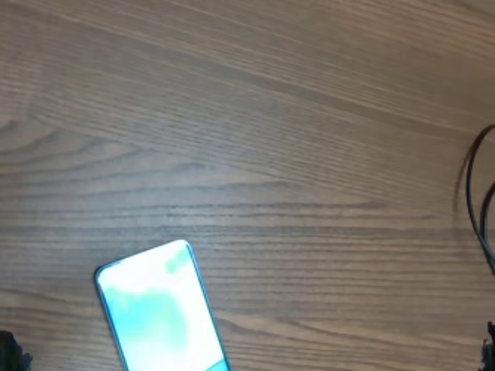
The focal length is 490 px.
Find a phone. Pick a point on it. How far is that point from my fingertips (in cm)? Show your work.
Where the fingertips would meet: at (253, 357), depth ≈ 9.5 cm
Phone: at (152, 291), depth ≈ 37.1 cm
Forward = object depth - fingertip depth = 37.1 - 9.5 = 27.6 cm
Right of the fingertips ≈ -8.0 cm
Down from the fingertips ≈ 4.7 cm
Distance = √(forward² + right² + down²) = √(27.6² + (-8.0)² + 4.7²) = 29.1 cm
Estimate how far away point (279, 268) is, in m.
0.426
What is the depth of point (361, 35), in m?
0.498
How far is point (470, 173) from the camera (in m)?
0.531
